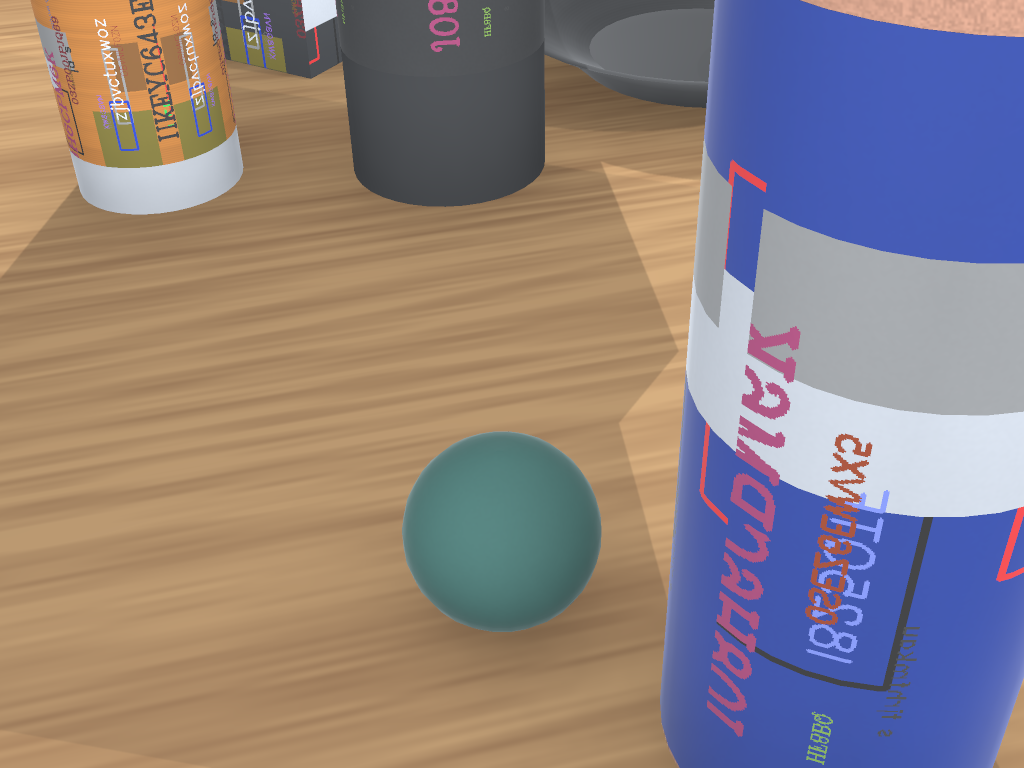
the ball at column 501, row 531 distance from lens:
19.9 cm
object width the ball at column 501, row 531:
3.4 cm
